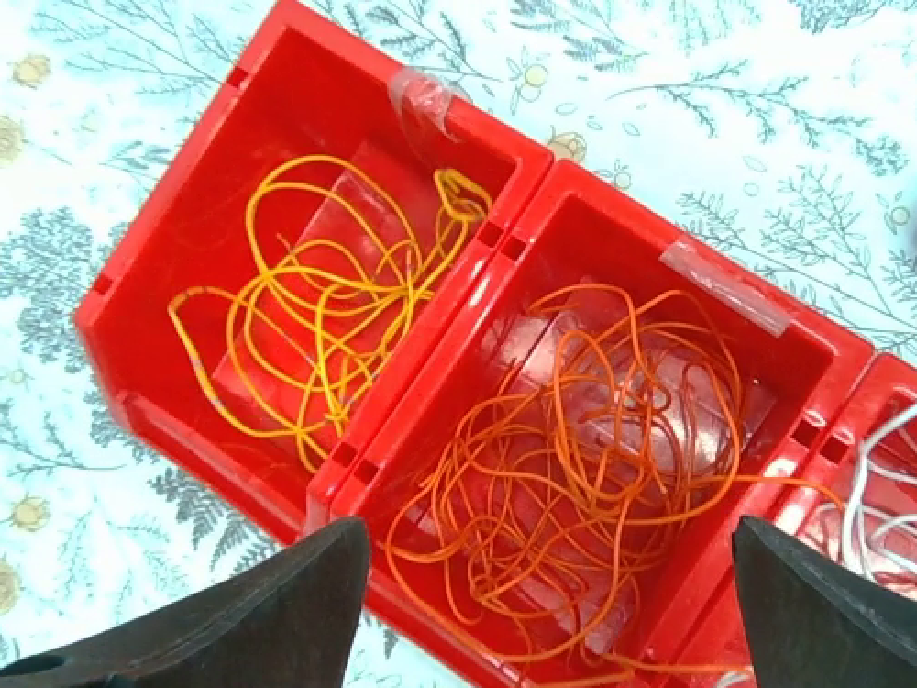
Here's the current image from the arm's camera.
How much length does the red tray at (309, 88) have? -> 17.9 centimeters
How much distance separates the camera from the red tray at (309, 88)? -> 27.5 centimeters
